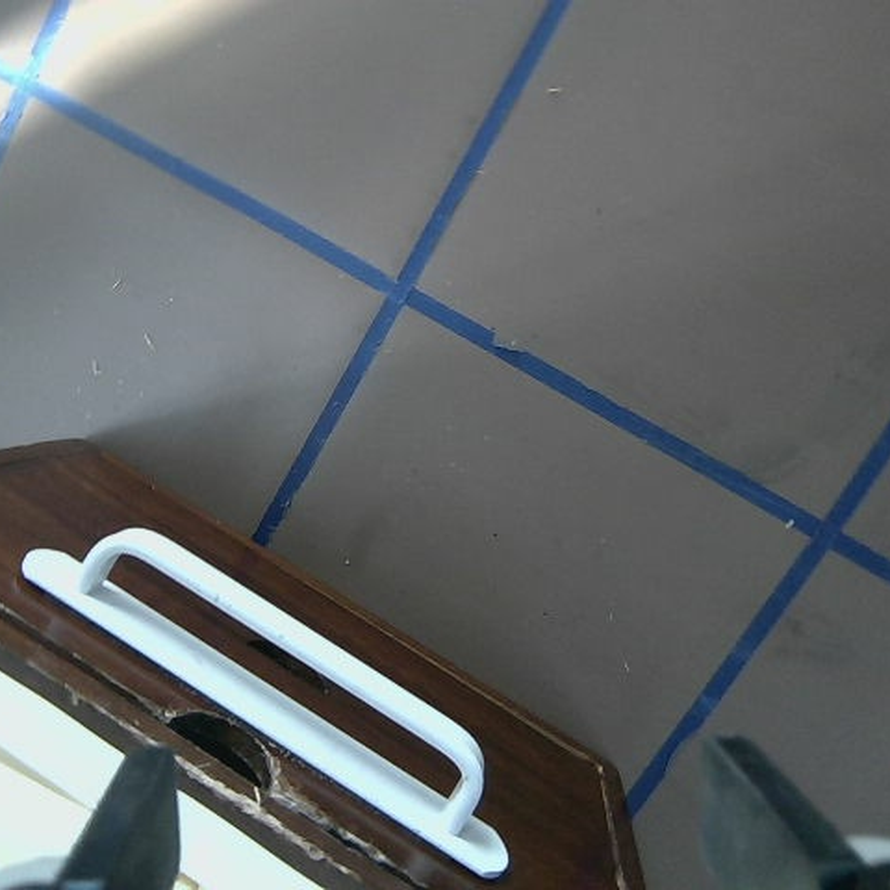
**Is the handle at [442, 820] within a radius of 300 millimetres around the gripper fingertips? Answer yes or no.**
yes

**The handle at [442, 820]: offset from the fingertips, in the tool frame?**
12 millimetres right / 86 millimetres down / 132 millimetres forward

